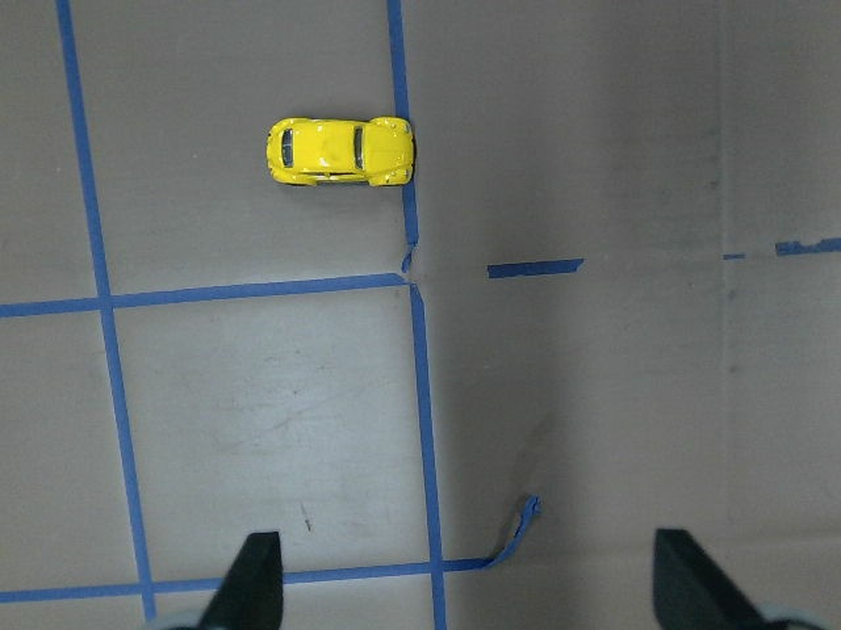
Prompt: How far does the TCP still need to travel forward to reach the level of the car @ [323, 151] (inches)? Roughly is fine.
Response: 11 in

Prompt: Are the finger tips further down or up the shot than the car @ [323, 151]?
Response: down

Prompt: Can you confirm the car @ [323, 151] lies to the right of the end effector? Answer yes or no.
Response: no

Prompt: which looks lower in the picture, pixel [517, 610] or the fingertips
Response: pixel [517, 610]

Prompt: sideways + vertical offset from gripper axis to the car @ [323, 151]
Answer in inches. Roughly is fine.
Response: 3 in to the left / 6 in up

